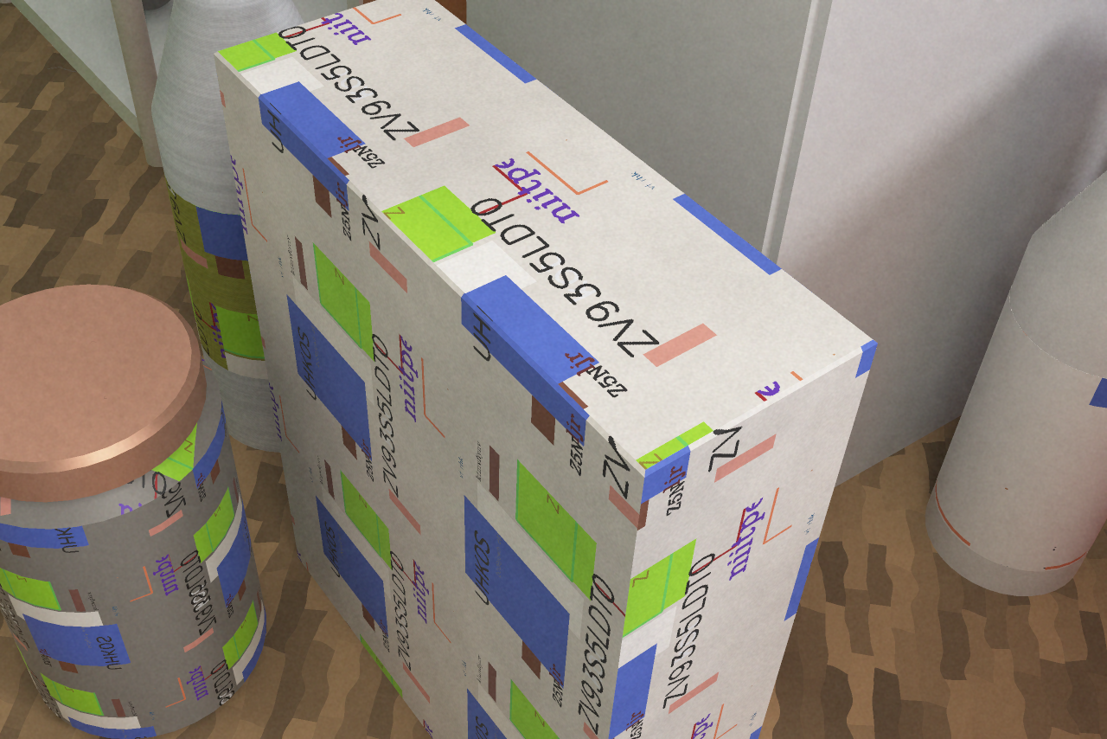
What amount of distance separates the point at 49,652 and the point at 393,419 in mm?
137

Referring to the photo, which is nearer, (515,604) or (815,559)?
(515,604)

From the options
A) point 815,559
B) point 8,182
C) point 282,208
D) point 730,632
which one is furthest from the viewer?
point 8,182

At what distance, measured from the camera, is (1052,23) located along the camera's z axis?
37.5 centimetres

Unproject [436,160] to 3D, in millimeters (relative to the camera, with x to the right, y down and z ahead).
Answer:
(-26, -46, 285)

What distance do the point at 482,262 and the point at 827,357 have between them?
0.233ft

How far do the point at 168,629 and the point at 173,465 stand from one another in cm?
5.9

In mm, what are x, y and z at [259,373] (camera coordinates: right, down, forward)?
(-106, 1, 462)

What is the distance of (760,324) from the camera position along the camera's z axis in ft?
0.823

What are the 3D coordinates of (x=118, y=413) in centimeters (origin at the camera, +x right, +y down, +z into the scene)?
(-11.0, 1.1, 32.7)

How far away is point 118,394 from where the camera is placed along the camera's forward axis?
331 mm

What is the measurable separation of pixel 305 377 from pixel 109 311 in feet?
0.183

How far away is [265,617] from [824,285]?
0.212m

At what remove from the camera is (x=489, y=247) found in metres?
0.264

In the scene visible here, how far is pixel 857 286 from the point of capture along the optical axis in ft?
1.326

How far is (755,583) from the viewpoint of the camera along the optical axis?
0.938 ft

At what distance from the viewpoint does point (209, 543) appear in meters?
0.363

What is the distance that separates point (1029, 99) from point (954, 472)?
131 millimetres

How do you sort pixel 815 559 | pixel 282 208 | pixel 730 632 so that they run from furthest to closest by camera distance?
pixel 815 559 → pixel 282 208 → pixel 730 632

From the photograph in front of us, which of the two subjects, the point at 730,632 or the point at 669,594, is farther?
the point at 730,632

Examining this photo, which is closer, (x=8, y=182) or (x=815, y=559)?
(x=815, y=559)

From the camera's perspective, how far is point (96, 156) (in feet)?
2.034

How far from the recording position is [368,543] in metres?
0.378
